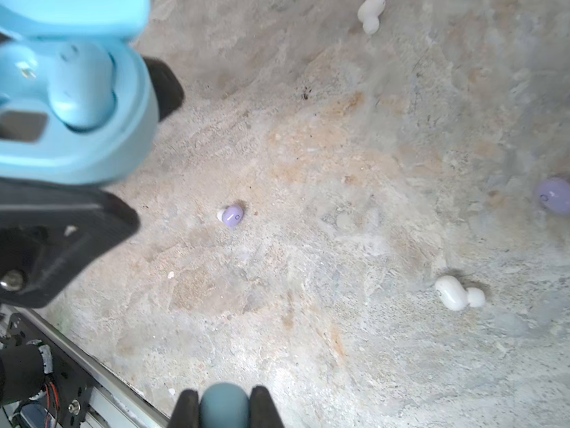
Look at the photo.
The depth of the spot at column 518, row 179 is 25.9 centimetres.
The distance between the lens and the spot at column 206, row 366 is 32.9 centimetres.
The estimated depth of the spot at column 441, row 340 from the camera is 26.3 centimetres.
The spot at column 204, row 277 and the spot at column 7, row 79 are 27.5 centimetres apart.
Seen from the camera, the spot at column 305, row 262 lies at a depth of 30.4 centimetres.
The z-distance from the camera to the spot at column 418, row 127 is 28.4 centimetres.
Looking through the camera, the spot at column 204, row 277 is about 34.1 centimetres away.
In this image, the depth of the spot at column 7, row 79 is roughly 8.4 centimetres.
